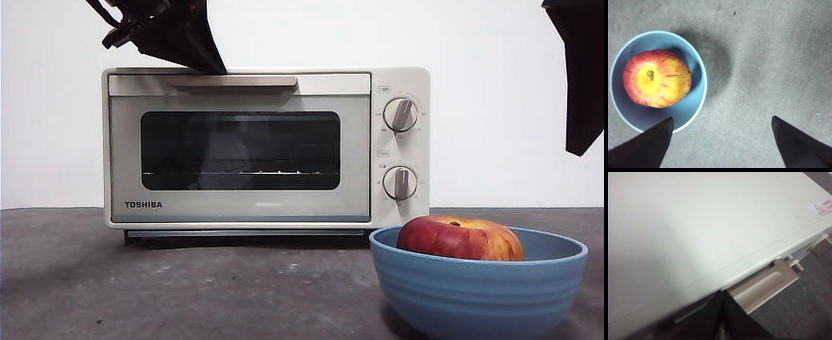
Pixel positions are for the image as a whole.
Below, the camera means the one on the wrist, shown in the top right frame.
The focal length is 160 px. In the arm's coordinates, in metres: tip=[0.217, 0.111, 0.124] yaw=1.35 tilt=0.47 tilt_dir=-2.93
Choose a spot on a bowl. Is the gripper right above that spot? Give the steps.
Bowl: pixel (688, 108)
Going straight down, the gripper lands at: (738, 108)
Gap right in the image ~ -0.062 m
Gap up in the image ~ 0.001 m
Image right, in the arm's axes = (cos(yaw), sin(yaw)) = (cos(1.35), sin(1.35)) = (0.219, 0.976)
Image up, in the arm's axes = (-sin(yaw), cos(yaw)) = (-0.976, 0.219)
Move = gap right * image right + gap up * image up = -0.062 * (0.219, 0.976) + 0.001 * (-0.976, 0.219) = (-0.015, -0.060) m
Target = tip + move = (0.217, 0.111) + (-0.015, -0.060) = (0.202, 0.051) m
Length of the move = sqrt((-0.015)**2 + (-0.060)**2) = 0.062 m
Lined up (within 0.02 m)? 0.062 >= 0.02, so no
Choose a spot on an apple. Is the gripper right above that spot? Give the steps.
Apple: pixel (657, 78)
Going straight down, the gripper lands at: (738, 108)
Gap right in the image ~ -0.082 m
Gap up in the image ~ 0.038 m
Image right, in the arm's axes = (cos(yaw), sin(yaw)) = (cos(1.35), sin(1.35)) = (0.219, 0.976)
Image up, in the arm's axes = (-sin(yaw), cos(yaw)) = (-0.976, 0.219)
Move = gap right * image right + gap up * image up = -0.082 * (0.219, 0.976) + 0.038 * (-0.976, 0.219) = (-0.055, -0.072) m
Target = tip + move = (0.217, 0.111) + (-0.055, -0.072) = (0.162, 0.039) m
Length of the move = sqrt((-0.055)**2 + (-0.072)**2) = 0.091 m
Lined up (within 0.02 m)? 0.091 >= 0.02, so no
